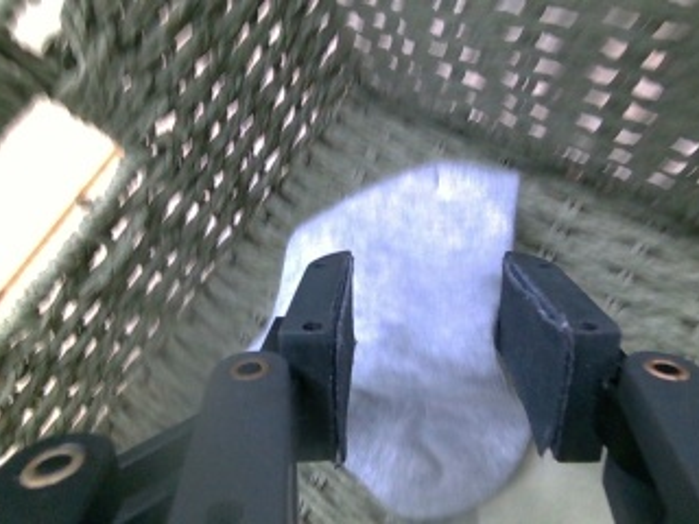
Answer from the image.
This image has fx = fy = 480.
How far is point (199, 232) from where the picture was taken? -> about 177 mm
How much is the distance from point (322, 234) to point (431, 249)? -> about 35 mm
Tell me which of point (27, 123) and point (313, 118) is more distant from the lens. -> point (313, 118)
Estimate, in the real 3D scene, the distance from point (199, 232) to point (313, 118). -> about 65 mm
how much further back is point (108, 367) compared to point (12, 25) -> about 70 mm
